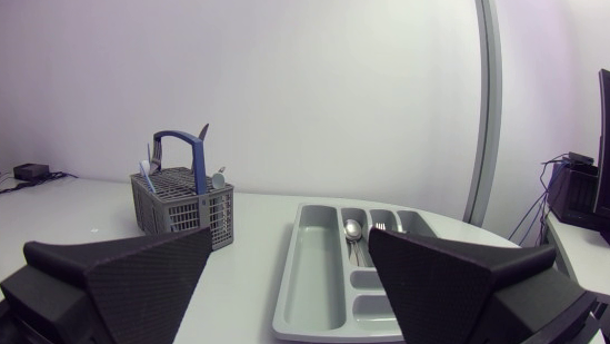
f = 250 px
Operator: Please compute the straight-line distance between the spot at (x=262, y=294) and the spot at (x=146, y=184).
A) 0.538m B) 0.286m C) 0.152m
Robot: B)
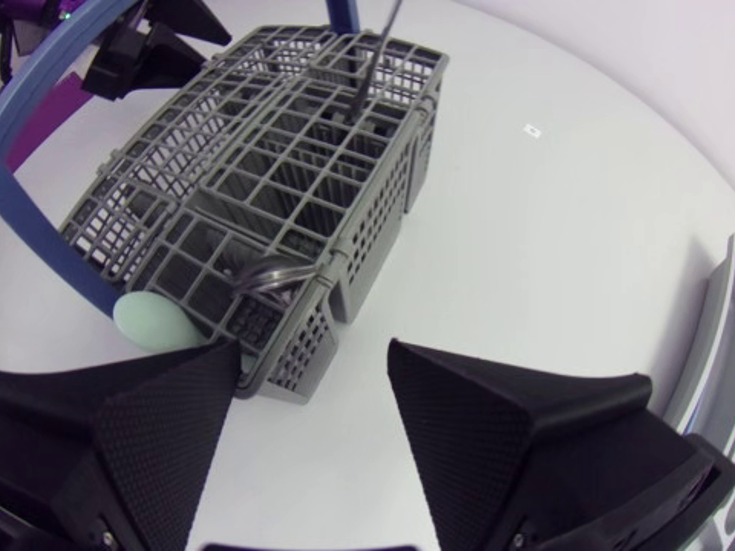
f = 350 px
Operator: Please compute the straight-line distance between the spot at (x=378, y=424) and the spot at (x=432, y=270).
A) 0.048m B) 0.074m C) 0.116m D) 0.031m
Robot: C)
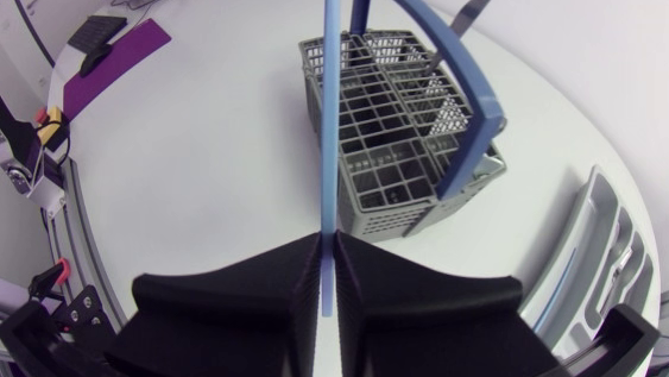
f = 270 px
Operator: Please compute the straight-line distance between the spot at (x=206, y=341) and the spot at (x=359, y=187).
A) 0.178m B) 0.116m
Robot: A)
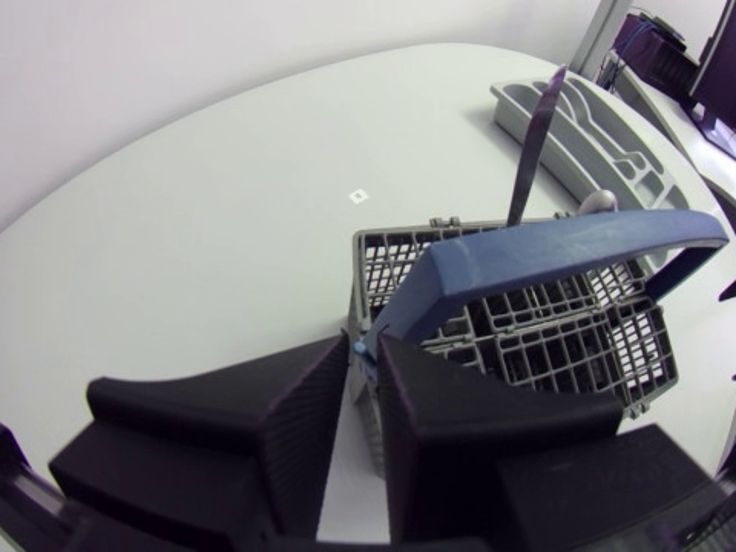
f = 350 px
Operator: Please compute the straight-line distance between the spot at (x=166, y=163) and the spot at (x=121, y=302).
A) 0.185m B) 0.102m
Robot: A)
